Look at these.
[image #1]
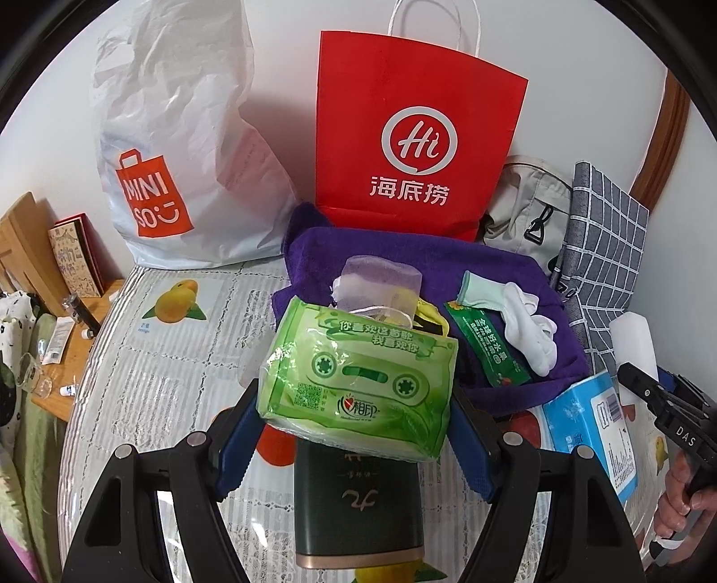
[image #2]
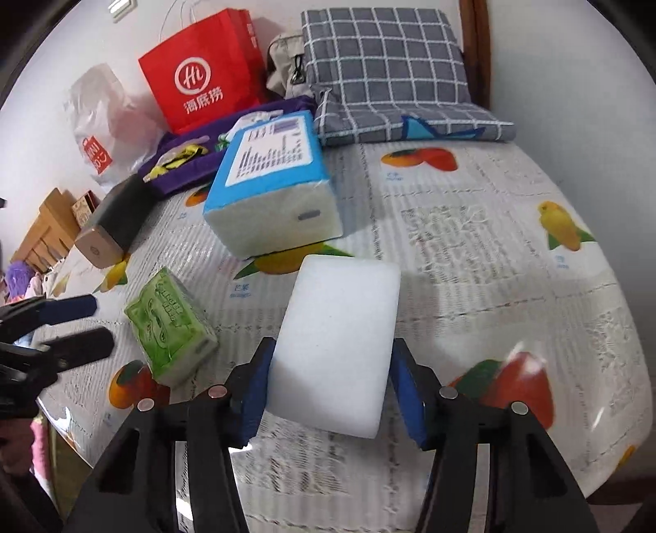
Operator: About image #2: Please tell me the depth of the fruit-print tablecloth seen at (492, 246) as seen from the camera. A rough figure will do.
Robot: Around 161 mm
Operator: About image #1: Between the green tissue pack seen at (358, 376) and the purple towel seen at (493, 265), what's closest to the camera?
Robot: The green tissue pack
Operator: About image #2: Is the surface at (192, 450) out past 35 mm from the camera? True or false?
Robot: True
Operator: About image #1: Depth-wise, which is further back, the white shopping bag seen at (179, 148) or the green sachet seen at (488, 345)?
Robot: The green sachet
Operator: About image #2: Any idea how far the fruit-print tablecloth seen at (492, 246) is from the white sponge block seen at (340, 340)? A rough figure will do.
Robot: Around 140 mm
